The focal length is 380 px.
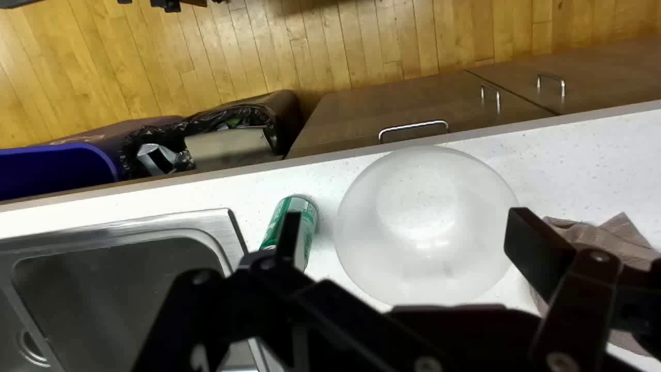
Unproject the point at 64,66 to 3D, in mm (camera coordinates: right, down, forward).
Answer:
(-945, -403, 1324)

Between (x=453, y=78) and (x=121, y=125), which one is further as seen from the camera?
(x=121, y=125)

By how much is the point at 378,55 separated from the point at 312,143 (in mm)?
671

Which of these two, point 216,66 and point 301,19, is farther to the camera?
point 216,66

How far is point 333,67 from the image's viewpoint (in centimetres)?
124.9

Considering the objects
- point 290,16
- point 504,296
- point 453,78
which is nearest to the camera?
point 504,296

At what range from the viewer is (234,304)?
10.6 cm

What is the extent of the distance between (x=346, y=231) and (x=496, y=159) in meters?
0.203

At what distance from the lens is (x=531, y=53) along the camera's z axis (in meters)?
1.189

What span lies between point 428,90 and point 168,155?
2.174ft

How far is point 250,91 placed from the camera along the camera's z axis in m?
1.304

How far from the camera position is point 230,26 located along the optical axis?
4.018 ft

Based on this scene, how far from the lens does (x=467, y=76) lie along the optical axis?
101.9 cm

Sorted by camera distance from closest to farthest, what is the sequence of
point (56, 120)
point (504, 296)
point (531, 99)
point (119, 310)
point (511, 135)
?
1. point (511, 135)
2. point (504, 296)
3. point (531, 99)
4. point (119, 310)
5. point (56, 120)

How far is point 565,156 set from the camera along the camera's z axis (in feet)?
1.472

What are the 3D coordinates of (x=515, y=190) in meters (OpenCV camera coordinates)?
(0.226, 0.011, 0.470)

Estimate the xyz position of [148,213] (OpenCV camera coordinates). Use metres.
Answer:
(-0.259, 0.044, 0.527)

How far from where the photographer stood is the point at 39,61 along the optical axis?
52.09 inches

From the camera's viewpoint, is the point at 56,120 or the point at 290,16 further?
the point at 56,120

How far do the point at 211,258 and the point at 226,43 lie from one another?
867mm

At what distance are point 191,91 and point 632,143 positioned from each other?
4.102 feet

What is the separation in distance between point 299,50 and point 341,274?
905 millimetres

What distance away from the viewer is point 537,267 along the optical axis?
131 mm
